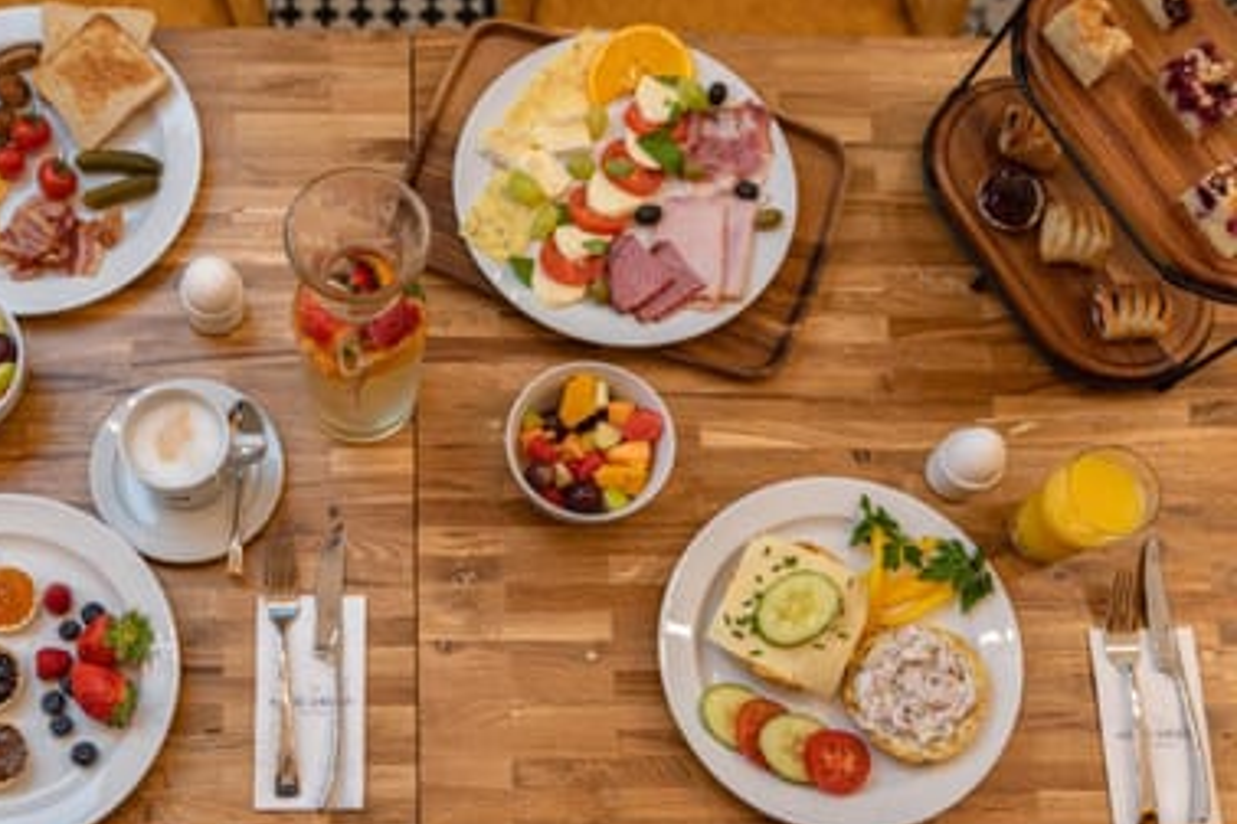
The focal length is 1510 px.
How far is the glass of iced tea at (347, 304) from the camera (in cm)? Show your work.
Opposite edges: (355, 168), (355, 442)
True size ≈ 27.1 cm
Apparent size = 442 - 168 = 274 px
Distance from the camera = focal length · true size / apparent size = 1510 · 27.1 / 274 = 149.3 cm
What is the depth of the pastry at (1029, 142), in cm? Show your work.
Opposite edges: (1025, 103), (1025, 167)
True size ≈ 7.4 cm
Apparent size = 167 - 103 = 64 px
Distance from the camera = focal length · true size / apparent size = 1510 · 7.4 / 64 = 174.6 cm
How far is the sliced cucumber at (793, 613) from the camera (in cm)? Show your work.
Opposite edges: (755, 608), (842, 608)
True size ≈ 9.0 cm
Apparent size = 842 - 755 = 87 px
Distance from the camera = focal length · true size / apparent size = 1510 · 9.0 / 87 = 156.2 cm
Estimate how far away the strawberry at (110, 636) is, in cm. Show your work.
Opposite edges: (76, 640), (153, 640)
True size ≈ 7.7 cm
Apparent size = 153 - 76 = 77 px
Distance from the camera = focal length · true size / apparent size = 1510 · 7.7 / 77 = 151.0 cm
